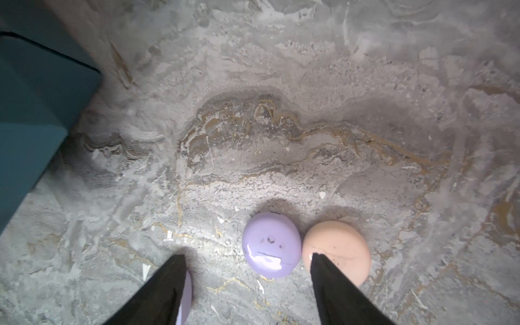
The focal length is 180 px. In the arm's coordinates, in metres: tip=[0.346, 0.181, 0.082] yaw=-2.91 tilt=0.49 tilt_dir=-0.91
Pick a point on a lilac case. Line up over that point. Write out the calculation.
Lilac case: at (271, 244)
Going straight down, the gripper lands at: (264, 226)
Error right in the picture ≈ 0.005 m
Error up in the picture ≈ -0.013 m
Picture right, in the arm's axes = (cos(yaw), sin(yaw)) = (cos(-2.91), sin(-2.91)) = (-0.973, -0.230)
Picture up, in the arm's axes = (-sin(yaw), cos(yaw)) = (0.230, -0.973)
Move = error right × picture right + error up × picture up = 0.005 × (-0.973, -0.230) + (-0.013) × (0.230, -0.973) = (-0.008, 0.011) m
Goal = tip + move = (0.346, 0.181) + (-0.008, 0.011) = (0.338, 0.192) m
Distance to move = √((-0.008)² + 0.011²) = 0.014 m
Lined up to begin with (within 0.02 m)? 0.014 < 0.02, so yes
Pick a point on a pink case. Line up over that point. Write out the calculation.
Pink case: at (346, 247)
Going straight down, the gripper lands at: (264, 226)
Error right in the picture ≈ 0.060 m
Error up in the picture ≈ -0.009 m
Picture right, in the arm's axes = (cos(yaw), sin(yaw)) = (cos(-2.91), sin(-2.91)) = (-0.973, -0.230)
Picture up, in the arm's axes = (-sin(yaw), cos(yaw)) = (0.230, -0.973)
Move = error right × picture right + error up × picture up = 0.060 × (-0.973, -0.230) + (-0.009) × (0.230, -0.973) = (-0.060, -0.005) m
Goal = tip + move = (0.346, 0.181) + (-0.060, -0.005) = (0.286, 0.176) m
Distance to move = √((-0.060)² + (-0.005)²) = 0.060 m
Lined up to begin with (within 0.02 m)? 0.060 ≥ 0.02, so no
